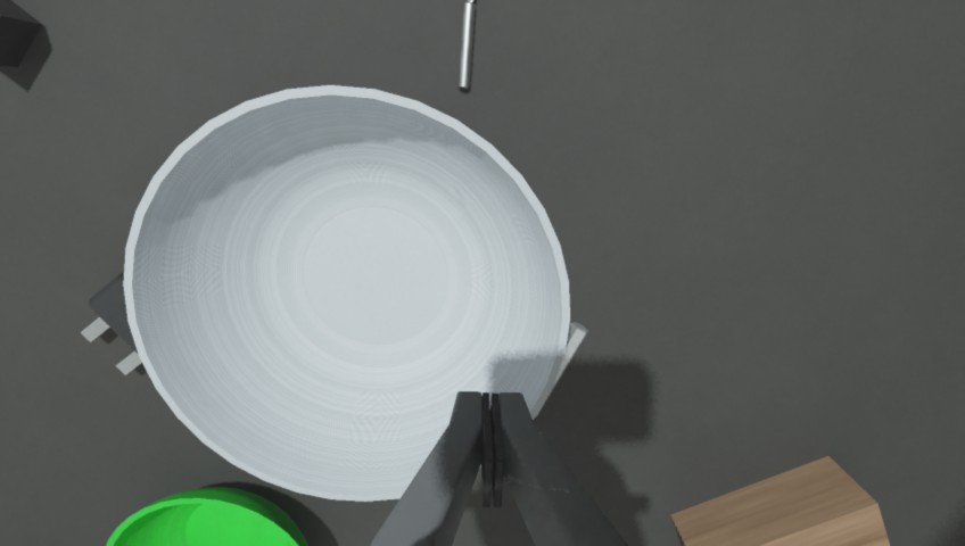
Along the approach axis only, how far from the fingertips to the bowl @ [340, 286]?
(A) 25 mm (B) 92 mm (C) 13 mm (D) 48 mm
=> B
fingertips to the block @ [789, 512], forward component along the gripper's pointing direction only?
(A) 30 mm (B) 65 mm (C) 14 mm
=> B
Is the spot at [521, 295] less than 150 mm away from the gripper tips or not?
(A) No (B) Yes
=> B
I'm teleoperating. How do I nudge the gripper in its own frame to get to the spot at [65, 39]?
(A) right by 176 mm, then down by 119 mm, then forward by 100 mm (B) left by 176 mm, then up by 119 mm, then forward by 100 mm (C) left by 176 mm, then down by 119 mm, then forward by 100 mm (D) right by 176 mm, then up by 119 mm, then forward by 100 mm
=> B
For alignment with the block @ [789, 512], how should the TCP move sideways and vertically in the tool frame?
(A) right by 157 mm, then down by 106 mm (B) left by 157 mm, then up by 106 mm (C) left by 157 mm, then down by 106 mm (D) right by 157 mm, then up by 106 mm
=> A
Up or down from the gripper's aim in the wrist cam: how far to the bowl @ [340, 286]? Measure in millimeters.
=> up by 10 mm
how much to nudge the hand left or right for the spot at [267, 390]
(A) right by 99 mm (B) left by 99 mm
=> B
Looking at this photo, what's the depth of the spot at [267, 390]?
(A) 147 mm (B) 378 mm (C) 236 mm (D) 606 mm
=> C
